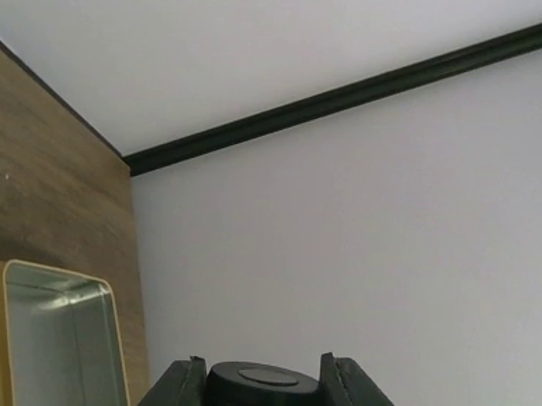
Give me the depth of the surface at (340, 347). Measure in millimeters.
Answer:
777mm.
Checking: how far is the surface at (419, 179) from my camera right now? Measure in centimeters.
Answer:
84.6cm.
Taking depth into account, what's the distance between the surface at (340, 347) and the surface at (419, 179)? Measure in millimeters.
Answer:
283mm.
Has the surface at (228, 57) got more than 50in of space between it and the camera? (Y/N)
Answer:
N.
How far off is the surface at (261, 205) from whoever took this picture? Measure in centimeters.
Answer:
88.8cm.
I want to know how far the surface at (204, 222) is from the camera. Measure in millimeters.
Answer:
899mm.
